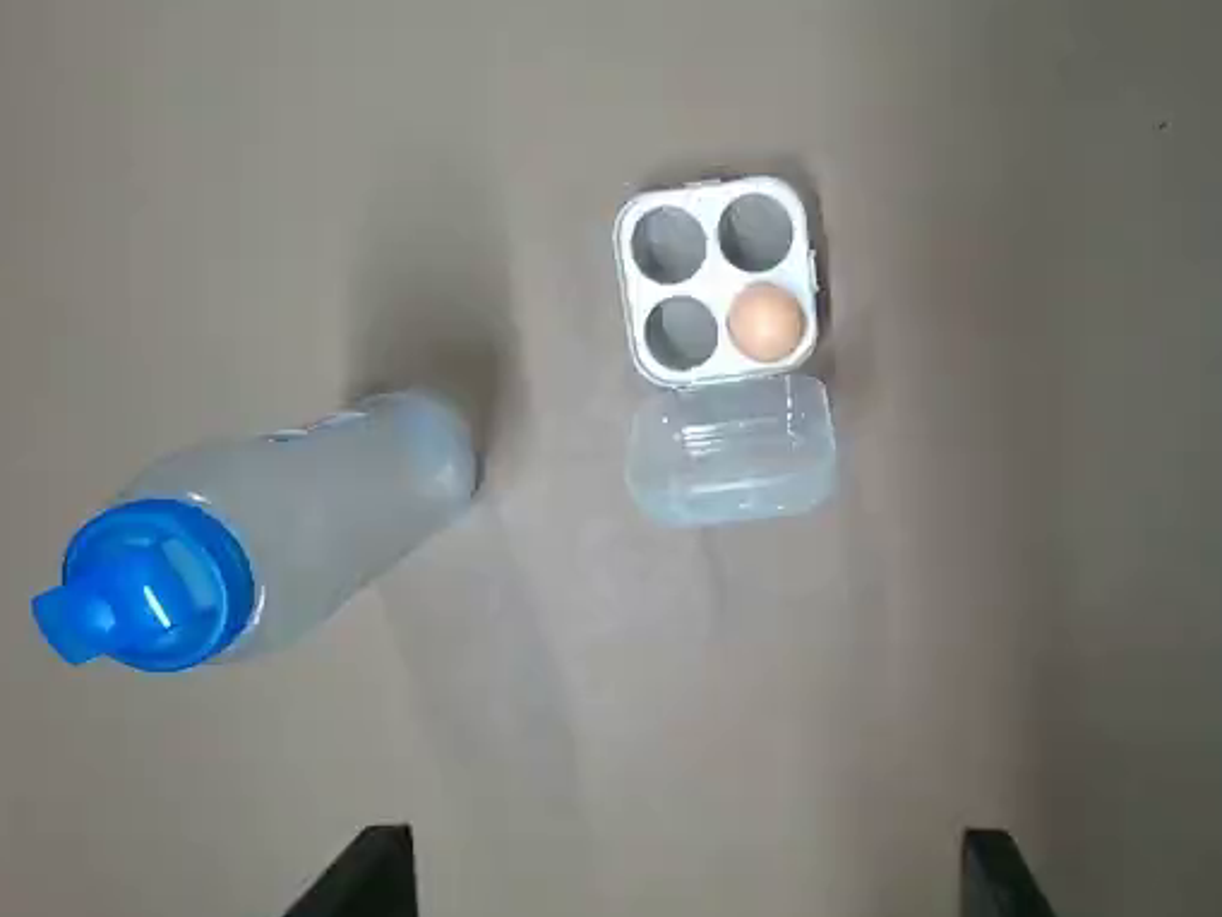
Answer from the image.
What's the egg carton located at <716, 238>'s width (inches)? 4.1 inches
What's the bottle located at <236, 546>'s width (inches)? 3.3 inches
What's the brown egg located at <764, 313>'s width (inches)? 1.6 inches
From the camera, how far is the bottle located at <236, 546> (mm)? 331 millimetres
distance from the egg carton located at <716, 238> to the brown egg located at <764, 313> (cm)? 5.2 centimetres
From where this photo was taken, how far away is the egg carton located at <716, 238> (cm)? 49.3 centimetres
